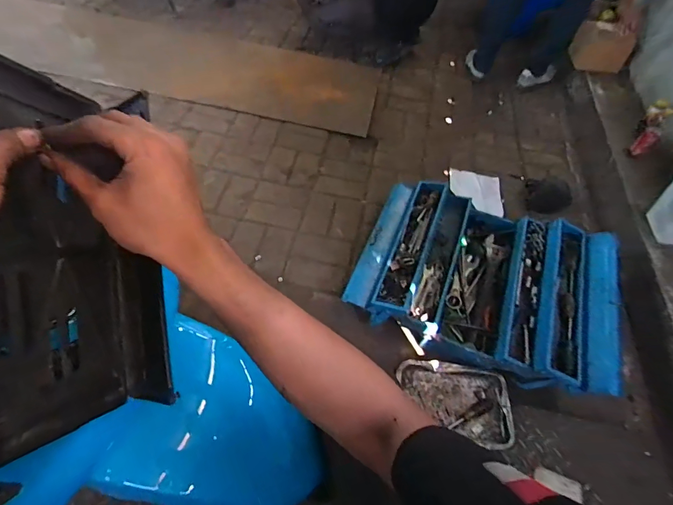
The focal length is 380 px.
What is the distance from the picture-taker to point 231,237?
128.4 centimetres

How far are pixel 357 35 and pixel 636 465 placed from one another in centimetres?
205.9

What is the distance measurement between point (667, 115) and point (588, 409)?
1.031m

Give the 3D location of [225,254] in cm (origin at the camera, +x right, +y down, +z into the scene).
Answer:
(-9.8, 0.2, 33.3)

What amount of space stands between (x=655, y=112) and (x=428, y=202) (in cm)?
92.3

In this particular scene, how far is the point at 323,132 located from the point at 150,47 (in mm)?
991

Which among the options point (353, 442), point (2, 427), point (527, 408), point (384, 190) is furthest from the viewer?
point (384, 190)

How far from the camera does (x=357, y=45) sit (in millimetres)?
2027

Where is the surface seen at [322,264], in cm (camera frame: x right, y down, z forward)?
(-4.8, 4.0, 126.4)

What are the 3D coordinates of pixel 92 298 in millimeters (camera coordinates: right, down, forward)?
(-226, 42, 346)

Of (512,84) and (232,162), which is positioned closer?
(232,162)

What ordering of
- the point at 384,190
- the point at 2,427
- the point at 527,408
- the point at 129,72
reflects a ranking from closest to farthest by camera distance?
the point at 2,427 → the point at 527,408 → the point at 384,190 → the point at 129,72

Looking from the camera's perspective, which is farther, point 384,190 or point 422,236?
point 384,190

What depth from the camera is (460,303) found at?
110.7cm

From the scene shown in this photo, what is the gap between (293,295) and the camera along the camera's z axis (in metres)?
1.199

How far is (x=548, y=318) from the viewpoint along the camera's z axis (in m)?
1.021

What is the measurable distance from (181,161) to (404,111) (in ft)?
5.241

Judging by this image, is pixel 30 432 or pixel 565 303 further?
pixel 565 303

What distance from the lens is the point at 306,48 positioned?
86.76 inches

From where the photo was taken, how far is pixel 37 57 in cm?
170.1

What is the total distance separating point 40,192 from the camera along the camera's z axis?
0.307 metres

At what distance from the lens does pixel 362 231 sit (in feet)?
4.372

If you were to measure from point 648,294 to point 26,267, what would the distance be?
135.1 cm
